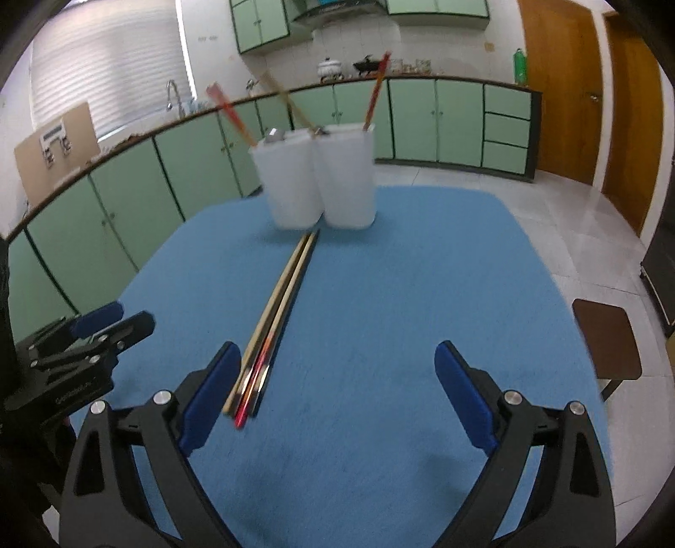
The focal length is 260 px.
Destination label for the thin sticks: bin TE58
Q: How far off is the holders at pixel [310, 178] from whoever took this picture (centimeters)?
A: Estimated at 29.7 centimeters.
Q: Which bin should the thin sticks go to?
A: Bin TE58
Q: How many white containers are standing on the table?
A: Two
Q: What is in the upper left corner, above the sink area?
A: It is a window covered by a blind.
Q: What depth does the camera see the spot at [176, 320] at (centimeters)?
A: 24.0 centimeters, roughly.
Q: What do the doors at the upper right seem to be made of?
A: Wood
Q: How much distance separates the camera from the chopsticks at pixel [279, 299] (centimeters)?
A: 24.1 centimeters from the camera.
